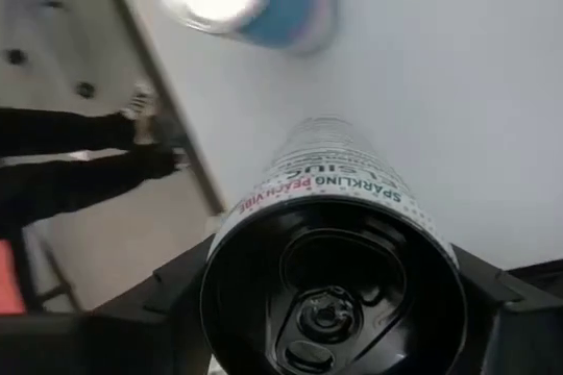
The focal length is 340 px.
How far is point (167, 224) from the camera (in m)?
1.279
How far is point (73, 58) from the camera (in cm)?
131.8
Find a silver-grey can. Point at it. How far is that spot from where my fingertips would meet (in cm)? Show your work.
Where the fingertips would meet: at (303, 247), depth ≈ 10.9 cm
Silver-grey can: at (333, 259), depth ≈ 7.8 cm
Ahead = object depth - fingertip depth = 7.8 - 10.9 = -3.1 cm
Right of the fingertips ≈ 0.4 cm
Down from the fingertips ≈ -0.2 cm
Distance = √(ahead² + right² + down²) = √((-3.1)² + 0.4² + (-0.2)²) = 3.1 cm
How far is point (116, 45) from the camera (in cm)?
123.0
